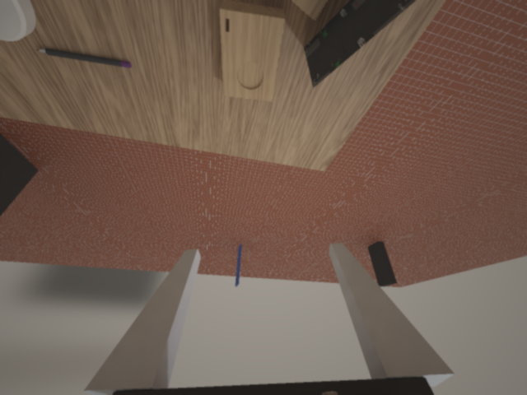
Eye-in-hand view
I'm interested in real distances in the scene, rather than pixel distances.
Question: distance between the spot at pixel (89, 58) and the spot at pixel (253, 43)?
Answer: Approximately 8.7 inches.

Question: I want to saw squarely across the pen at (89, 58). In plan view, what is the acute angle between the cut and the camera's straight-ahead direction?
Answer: Approximately 9 degrees.

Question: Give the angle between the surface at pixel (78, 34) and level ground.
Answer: Approximately 0 degrees.

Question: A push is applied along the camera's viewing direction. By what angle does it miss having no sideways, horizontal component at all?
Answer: Approximately 56 degrees.

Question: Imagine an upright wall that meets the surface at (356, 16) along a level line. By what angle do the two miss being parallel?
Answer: Approximately 0 degrees.

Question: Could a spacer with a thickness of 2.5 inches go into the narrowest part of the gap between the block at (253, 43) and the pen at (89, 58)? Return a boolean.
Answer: True

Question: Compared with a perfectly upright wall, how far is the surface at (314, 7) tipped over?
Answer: Approximately 90 degrees.

